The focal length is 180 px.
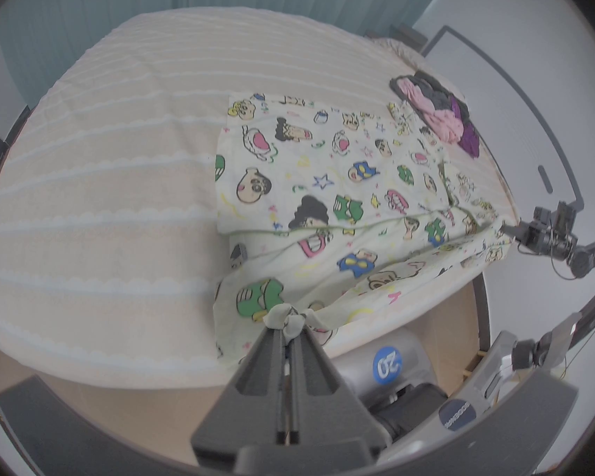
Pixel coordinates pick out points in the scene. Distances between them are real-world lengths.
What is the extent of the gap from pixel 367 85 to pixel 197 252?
59.5 cm

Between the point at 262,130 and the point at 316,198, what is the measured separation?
0.124m

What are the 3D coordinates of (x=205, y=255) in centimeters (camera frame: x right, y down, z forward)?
(-9.1, 1.8, 16.7)

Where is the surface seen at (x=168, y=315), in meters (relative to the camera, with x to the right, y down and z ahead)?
(-0.121, 0.075, 0.140)

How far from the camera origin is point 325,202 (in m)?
0.223

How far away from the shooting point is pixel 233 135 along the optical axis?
0.660 feet

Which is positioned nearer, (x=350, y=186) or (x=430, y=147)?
(x=350, y=186)

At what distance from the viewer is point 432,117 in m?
0.430

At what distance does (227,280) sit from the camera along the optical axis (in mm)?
164

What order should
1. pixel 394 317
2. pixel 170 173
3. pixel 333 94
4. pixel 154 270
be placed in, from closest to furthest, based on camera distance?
pixel 154 270, pixel 170 173, pixel 394 317, pixel 333 94

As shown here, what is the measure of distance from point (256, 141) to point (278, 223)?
0.405 feet

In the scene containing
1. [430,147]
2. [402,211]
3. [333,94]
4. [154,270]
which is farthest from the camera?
[430,147]

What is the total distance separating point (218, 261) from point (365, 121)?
0.368 meters

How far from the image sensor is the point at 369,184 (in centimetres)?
25.9

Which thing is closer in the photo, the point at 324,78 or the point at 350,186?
the point at 350,186

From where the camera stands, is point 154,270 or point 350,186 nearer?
point 154,270

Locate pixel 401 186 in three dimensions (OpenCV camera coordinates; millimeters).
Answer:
(184, -88, 287)

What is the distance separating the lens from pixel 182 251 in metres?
0.161

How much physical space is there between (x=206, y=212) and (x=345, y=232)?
162mm

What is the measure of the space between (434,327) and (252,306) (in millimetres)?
1083

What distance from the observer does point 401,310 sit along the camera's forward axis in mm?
226

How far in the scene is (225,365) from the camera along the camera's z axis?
0.146 m

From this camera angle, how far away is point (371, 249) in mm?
225
